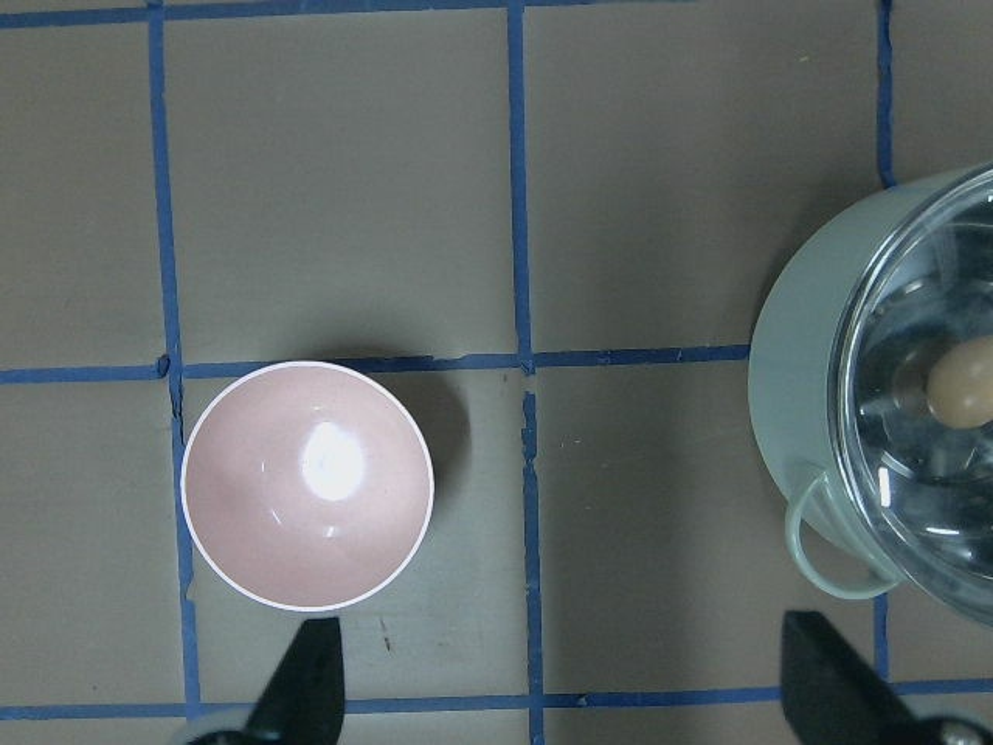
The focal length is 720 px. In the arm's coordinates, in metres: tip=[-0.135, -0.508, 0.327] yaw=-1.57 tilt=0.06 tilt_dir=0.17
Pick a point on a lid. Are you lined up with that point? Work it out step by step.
Lid: at (911, 379)
Going straight down, the gripper lands at: (524, 435)
Offset right in the picture: about 0.223 m
Offset up in the picture: about 0.041 m
Picture right, in the arm's axes = (cos(yaw), sin(yaw)) = (cos(-1.57), sin(-1.57)) = (0.001, -1.000)
Picture up, in the arm's axes = (-sin(yaw), cos(yaw)) = (1.000, 0.001)
Move = offset right * picture right + offset up * picture up = 0.223 * (0.001, -1.000) + 0.041 * (1.000, 0.001) = (0.041, -0.223) m
Target = tip + move = (-0.135, -0.508) + (0.041, -0.223) = (-0.094, -0.731) m
Distance to move = sqrt(0.041^2 + (-0.223)^2) = 0.227 m
Lined up (within 0.02 m)? 0.227 >= 0.02, so no
